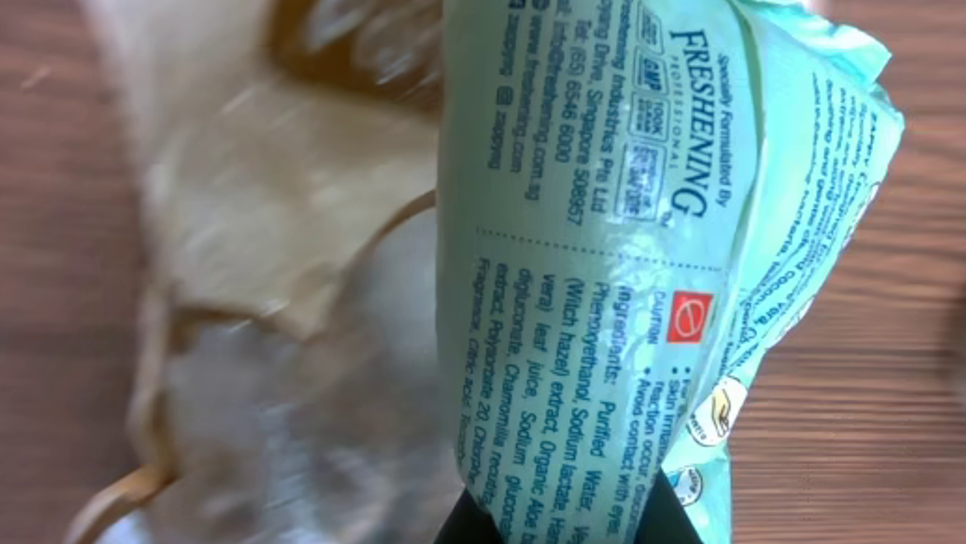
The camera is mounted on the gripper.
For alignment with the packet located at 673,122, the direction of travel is right.
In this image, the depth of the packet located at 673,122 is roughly 6.1 cm.
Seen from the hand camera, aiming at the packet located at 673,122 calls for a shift up.
